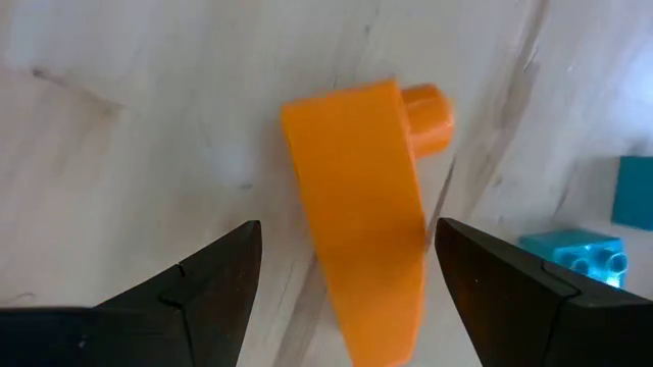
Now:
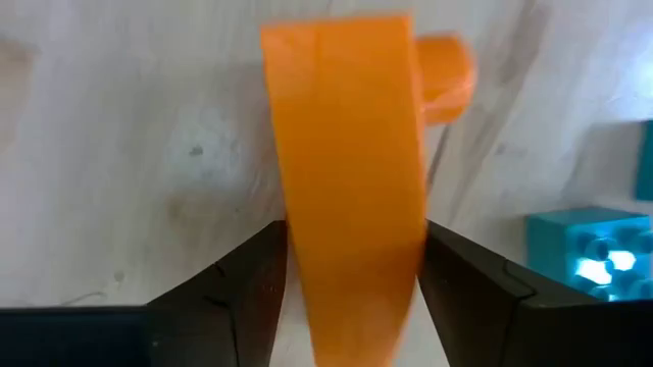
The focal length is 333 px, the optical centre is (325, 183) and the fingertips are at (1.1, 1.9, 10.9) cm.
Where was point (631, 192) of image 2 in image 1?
[609, 216]
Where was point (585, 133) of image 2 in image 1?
[570, 166]
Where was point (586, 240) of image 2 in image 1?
[570, 259]
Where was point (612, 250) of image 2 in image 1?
[592, 268]
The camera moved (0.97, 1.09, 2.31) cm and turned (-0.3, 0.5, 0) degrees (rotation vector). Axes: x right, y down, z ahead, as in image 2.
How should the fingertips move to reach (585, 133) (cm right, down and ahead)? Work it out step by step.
In image 1: (570, 166)
Lens distortion: small
With the camera's turn undone = (570, 166) rotated by (0.3, -0.5, 0) degrees = (566, 164)
Disparity in y = 164 - 133 = 31 px
Pixels from centre = 164 - 183 = -19 px
Depth = (focal length × move down - pixels from centre × move ahead) / disparity = (333 × 1.09 - (-19) × 2.31) / 31 = (362.97 - (-43.89)) / 31 = 406.86 / 31 = 13.1 cm
Right of the camera ≈ 10.4 cm
Down from the camera ≈ -2.0 cm
Offset = (right, down, depth) - fingertips = (10.4, -2.0, 13.1) - (1.1, 1.9, 10.9) = (9.3, -3.9, 2.2) cm
Between the fingers? no
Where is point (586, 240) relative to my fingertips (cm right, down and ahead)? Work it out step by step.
In image 1: (570, 259)
Lens distortion: small
With the camera's turn undone = (570, 259) rotated by (0.3, -0.5, 0) degrees = (565, 257)
Disparity in x = 565 - 586 = -21 px
Pixels from centre = 565 - 325 = 240 px
Depth = (focal length × move right - pixels from centre × move ahead) / disparity = (333 × 0.97 - 240 × 2.31) / (-21) = (323.01 - 554.4) / (-21) = -231.39 / (-21) = 11.0 cm
Right of the camera ≈ 8.8 cm
Down from the camera ≈ 1.9 cm
Offset = (right, down, depth) - fingertips = (8.8, 1.9, 11.0) - (1.1, 1.9, 10.9) = (7.7, 0.0, 0.1) cm
Between the fingers? no
